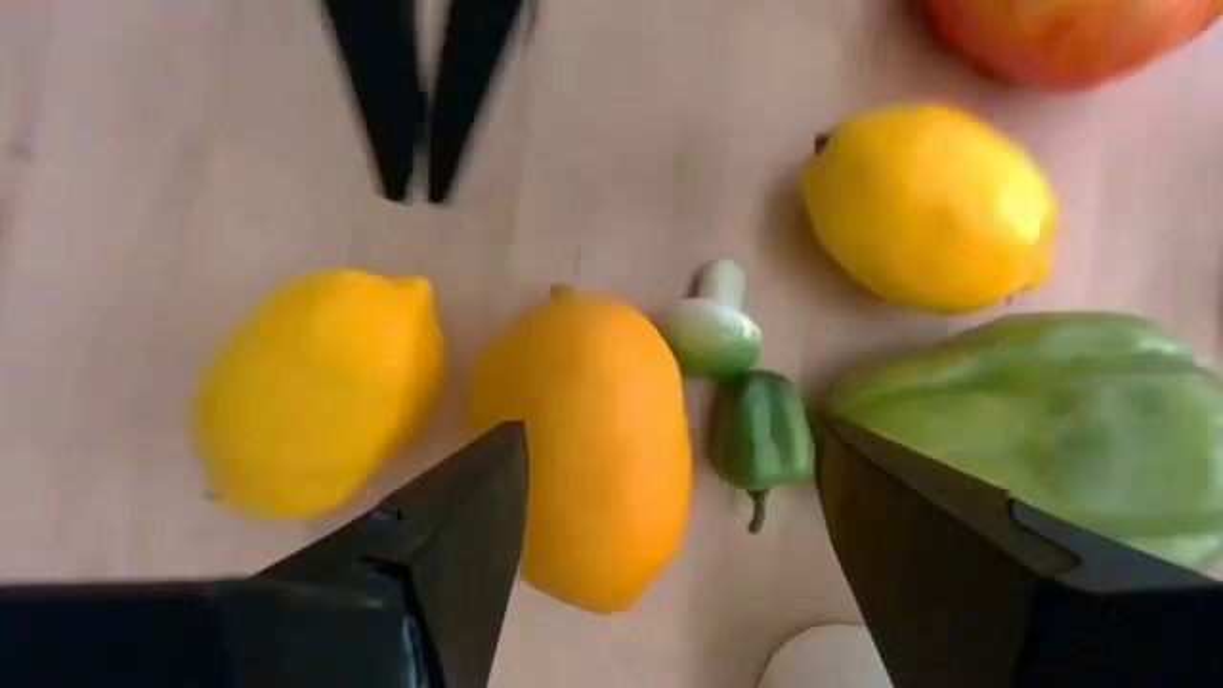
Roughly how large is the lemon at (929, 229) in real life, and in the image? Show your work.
Real span ≈ 5.2 cm
Opposite edges: (929, 106), (929, 308)
Apparent span = 308 - 106 = 202 px
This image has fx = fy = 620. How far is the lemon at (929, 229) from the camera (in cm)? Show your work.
Distance = focal length × real span / apparent span = 620 × 5.2 / 202 = 16.0 cm
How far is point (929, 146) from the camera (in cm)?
15.0
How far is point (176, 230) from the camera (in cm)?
17.6
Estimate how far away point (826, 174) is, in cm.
16.7
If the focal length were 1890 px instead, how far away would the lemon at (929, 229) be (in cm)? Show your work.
Distance = focal length × real span / apparent span = 1890 × 5.2 / 202 = 48.7 cm
